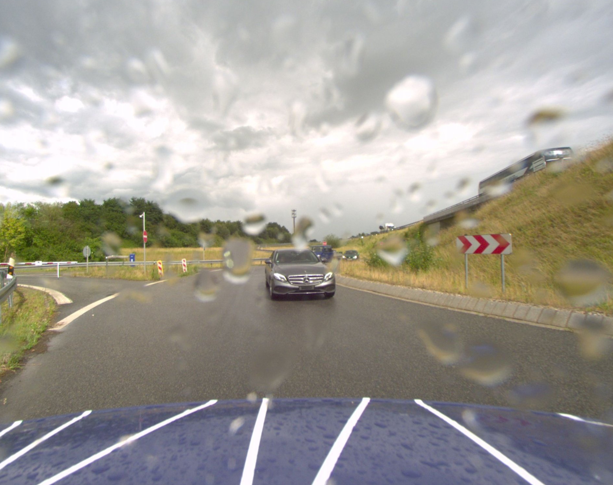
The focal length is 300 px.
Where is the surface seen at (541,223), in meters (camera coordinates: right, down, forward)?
(8.43, -0.65, 12.27)

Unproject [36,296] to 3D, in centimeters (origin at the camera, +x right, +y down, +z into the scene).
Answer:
(-925, 184, 887)

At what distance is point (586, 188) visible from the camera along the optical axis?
11.8m

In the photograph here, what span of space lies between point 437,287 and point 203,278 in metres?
12.2

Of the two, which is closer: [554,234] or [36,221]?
[554,234]

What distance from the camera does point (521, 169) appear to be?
3385 cm

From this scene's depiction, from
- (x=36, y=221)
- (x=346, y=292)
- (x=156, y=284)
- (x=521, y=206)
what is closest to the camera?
(x=346, y=292)

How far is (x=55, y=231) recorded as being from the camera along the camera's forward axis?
32.1 metres

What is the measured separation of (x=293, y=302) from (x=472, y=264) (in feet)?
25.8

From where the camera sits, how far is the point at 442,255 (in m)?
16.1

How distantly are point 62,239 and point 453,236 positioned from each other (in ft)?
135

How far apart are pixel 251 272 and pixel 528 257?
47.3 feet

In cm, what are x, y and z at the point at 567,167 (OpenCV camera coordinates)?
(1324, -385, 1763)

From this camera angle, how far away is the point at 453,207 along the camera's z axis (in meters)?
47.2

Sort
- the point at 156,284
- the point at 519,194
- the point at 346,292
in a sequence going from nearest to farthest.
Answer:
the point at 346,292
the point at 156,284
the point at 519,194

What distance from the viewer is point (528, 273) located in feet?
33.0

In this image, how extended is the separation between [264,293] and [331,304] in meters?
2.98

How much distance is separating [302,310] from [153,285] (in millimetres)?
9254

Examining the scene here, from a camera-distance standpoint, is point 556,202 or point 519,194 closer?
point 556,202

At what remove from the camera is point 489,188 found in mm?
40997

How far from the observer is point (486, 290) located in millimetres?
9985

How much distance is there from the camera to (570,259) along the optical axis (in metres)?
9.61

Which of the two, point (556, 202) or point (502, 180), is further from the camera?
point (502, 180)
